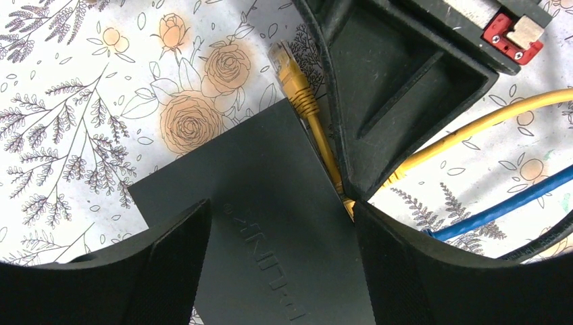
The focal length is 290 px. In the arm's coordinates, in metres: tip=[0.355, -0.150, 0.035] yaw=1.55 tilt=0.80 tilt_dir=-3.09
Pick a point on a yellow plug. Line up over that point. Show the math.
Yellow plug: at (293, 79)
Where the gripper would land: (283, 202)
Error right in the image ≈ 0.004 m
Error up in the image ≈ 0.065 m
Image right, in the arm's axes = (cos(yaw), sin(yaw)) = (cos(1.55), sin(1.55)) = (0.021, 1.000)
Image up, in the arm's axes = (-sin(yaw), cos(yaw)) = (-1.000, 0.021)
Move = error right × image right + error up × image up = 0.004 × (0.021, 1.000) + 0.065 × (-1.000, 0.021) = (-0.065, 0.005) m
New position = tip + move = (0.355, -0.150) + (-0.065, 0.005) = (0.290, -0.145) m
Length of the move = √((-0.065)² + 0.005²) = 0.065 m
Lined up to begin with (within 0.02 m)? 0.065 ≥ 0.02, so no
